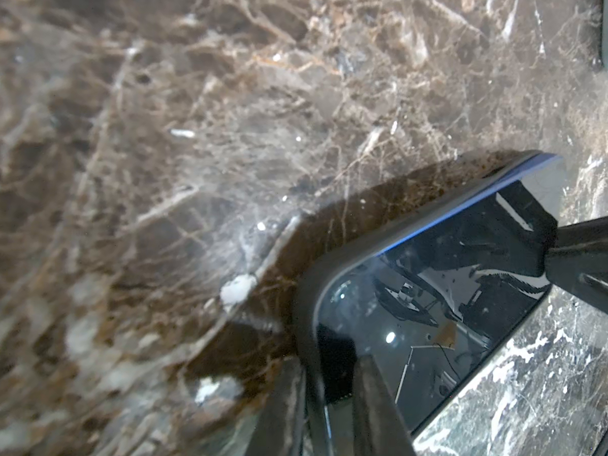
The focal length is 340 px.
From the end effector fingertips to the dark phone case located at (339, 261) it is 0.031 metres.
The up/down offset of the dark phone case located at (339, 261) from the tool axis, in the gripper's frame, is 0.027 metres up.
